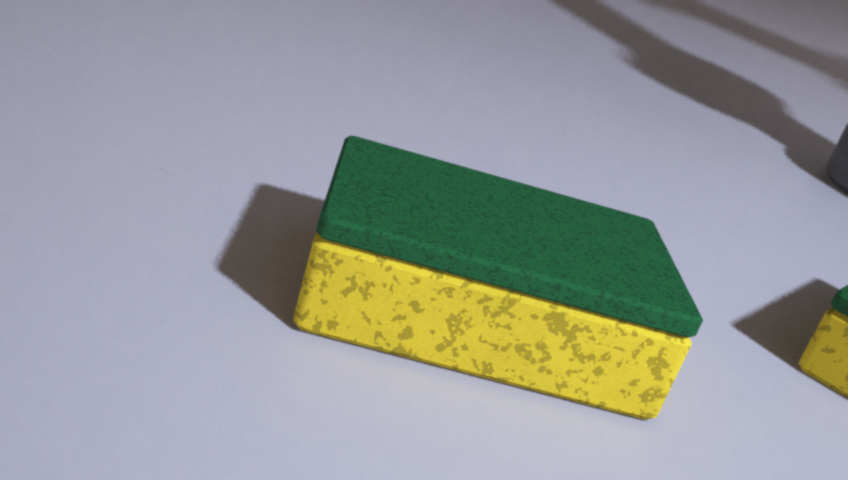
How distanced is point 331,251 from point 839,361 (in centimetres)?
16.5

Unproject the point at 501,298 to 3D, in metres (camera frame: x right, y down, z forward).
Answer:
(0.019, 0.014, 0.221)

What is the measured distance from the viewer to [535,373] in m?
0.229

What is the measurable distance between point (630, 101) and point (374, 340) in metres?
0.386

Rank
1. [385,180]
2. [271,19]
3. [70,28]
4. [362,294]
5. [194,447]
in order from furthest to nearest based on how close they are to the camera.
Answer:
[271,19] → [70,28] → [385,180] → [362,294] → [194,447]

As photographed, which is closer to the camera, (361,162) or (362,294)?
(362,294)

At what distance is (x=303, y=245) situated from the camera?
269mm

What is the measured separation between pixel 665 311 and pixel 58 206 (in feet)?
0.529

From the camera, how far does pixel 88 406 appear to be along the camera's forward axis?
18.1 cm

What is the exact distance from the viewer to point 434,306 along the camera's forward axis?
0.222 metres

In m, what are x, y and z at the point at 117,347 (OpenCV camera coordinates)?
(-0.067, 0.023, 0.201)

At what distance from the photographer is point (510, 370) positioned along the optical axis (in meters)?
0.229

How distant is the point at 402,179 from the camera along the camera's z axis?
0.249 metres

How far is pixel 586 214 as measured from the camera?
26.5 cm

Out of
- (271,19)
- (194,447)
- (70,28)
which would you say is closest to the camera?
(194,447)

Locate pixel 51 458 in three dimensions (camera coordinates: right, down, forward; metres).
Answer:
(-0.067, 0.039, 0.166)

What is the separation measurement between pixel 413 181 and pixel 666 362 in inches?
3.19

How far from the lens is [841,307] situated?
0.910 ft

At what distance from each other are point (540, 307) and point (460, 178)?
56 mm

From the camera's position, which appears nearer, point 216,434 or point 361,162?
point 216,434

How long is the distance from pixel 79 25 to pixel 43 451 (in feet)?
0.894

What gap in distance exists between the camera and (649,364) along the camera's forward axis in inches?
8.95

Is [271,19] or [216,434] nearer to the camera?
[216,434]
